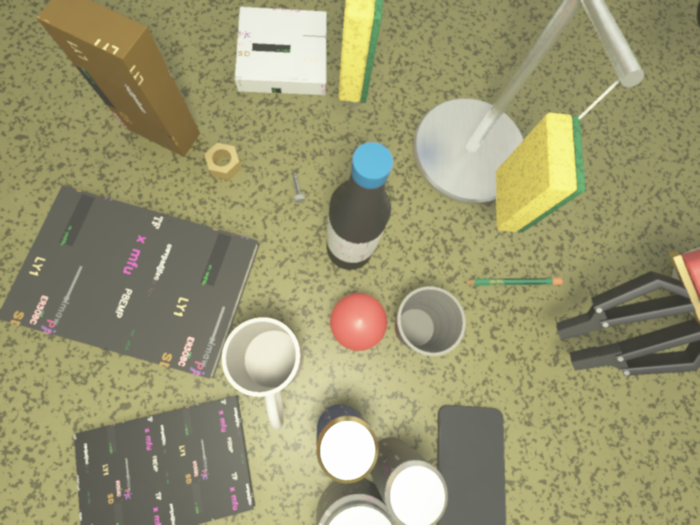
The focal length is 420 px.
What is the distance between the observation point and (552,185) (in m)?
0.302

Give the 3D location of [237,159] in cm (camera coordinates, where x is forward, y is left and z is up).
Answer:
(53.0, 14.3, 13.1)

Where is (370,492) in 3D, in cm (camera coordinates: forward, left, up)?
(41.0, -2.0, -22.6)

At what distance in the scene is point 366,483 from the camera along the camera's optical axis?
44.0cm

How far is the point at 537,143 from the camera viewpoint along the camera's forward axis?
1.075 feet

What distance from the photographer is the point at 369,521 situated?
1.219 ft

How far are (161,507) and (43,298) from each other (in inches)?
10.40

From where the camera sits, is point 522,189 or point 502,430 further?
point 502,430

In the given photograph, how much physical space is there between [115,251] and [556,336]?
54.8 cm

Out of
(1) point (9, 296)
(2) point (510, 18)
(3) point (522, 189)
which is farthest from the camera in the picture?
(2) point (510, 18)

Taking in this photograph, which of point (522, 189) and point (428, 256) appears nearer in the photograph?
point (522, 189)

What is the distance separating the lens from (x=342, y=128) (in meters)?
0.576

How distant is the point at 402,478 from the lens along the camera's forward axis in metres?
0.349

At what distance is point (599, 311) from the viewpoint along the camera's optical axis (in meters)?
0.384

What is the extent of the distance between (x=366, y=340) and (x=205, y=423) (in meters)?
0.200

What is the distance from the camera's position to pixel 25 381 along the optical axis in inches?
18.41

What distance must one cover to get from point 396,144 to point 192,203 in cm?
28.3

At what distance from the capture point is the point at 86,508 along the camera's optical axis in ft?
1.416

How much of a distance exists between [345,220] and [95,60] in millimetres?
287

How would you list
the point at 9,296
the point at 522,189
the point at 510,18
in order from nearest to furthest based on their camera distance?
the point at 522,189, the point at 9,296, the point at 510,18

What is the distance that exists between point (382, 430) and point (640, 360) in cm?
27.2

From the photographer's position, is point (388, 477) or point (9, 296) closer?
point (388, 477)

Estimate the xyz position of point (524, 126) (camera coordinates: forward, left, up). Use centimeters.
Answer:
(59.8, -25.0, 19.5)
